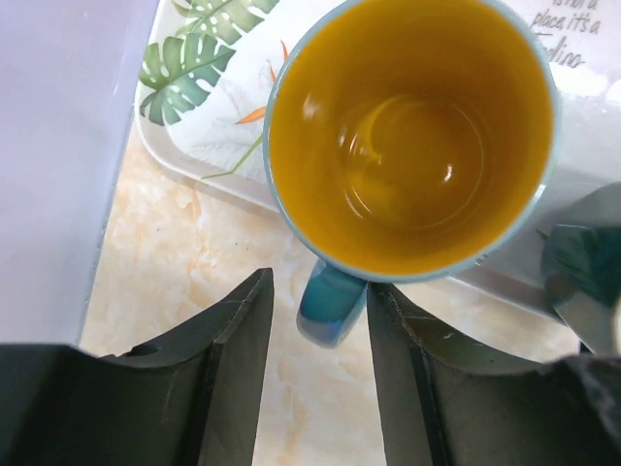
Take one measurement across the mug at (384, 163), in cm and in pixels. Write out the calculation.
Real size: about 8.0 cm
Opposite edges: (271, 187), (559, 127)
Size in the image = sqrt((559 - 271)^2 + (187 - 127)^2) = 294 px
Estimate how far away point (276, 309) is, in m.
0.25
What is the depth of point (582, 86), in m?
0.19
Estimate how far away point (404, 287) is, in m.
0.23
